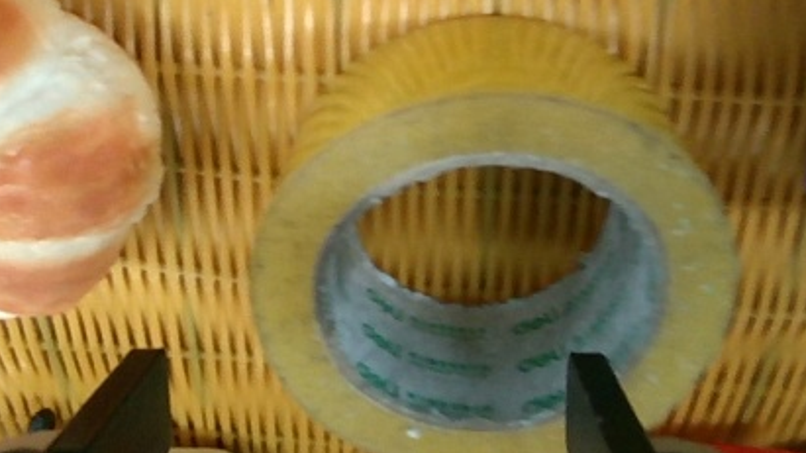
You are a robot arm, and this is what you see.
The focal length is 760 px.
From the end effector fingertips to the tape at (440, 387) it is 5 cm.
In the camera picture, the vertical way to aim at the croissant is up.
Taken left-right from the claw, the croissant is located 7 cm to the left.
